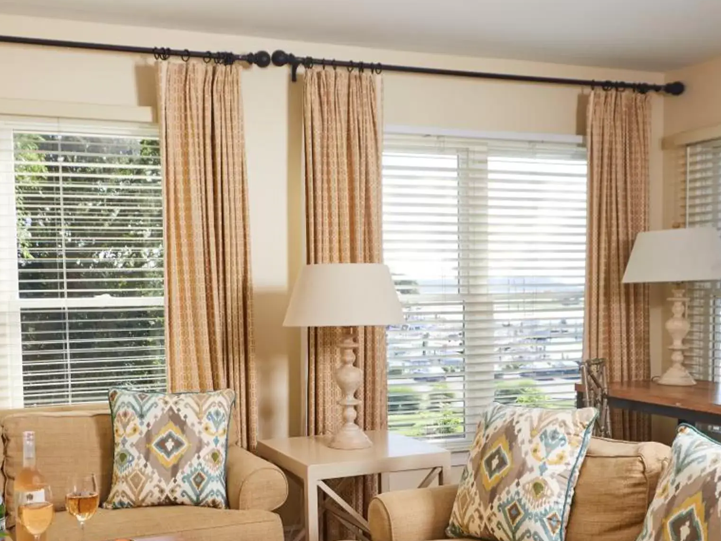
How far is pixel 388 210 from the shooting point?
453 cm

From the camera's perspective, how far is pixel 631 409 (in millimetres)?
4259

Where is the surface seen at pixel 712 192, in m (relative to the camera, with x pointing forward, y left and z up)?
(4.80, -1.81, 0.40)

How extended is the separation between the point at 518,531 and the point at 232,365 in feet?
5.64

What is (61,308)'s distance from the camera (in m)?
3.93

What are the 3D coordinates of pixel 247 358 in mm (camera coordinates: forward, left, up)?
(4052, 513, -398)

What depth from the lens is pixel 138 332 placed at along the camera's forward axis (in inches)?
160

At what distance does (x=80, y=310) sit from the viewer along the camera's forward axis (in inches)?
156

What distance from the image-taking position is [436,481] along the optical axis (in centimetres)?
372

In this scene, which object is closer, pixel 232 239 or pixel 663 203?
pixel 232 239

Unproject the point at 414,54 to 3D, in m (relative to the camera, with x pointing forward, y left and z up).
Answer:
(4.58, -0.26, 1.05)

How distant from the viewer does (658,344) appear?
199 inches

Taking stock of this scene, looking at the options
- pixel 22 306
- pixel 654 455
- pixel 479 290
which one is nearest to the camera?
pixel 654 455

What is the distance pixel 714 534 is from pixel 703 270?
243cm

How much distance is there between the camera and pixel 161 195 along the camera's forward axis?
4036mm

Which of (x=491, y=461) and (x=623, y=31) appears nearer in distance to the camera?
(x=491, y=461)

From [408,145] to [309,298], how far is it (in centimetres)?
125

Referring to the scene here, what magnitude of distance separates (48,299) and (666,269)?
9.22ft

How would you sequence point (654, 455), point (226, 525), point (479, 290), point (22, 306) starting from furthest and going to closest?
point (479, 290) → point (22, 306) → point (226, 525) → point (654, 455)

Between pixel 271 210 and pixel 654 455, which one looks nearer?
pixel 654 455

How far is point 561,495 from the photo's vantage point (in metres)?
2.71

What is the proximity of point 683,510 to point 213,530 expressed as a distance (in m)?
1.68

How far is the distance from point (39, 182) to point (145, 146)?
49 cm
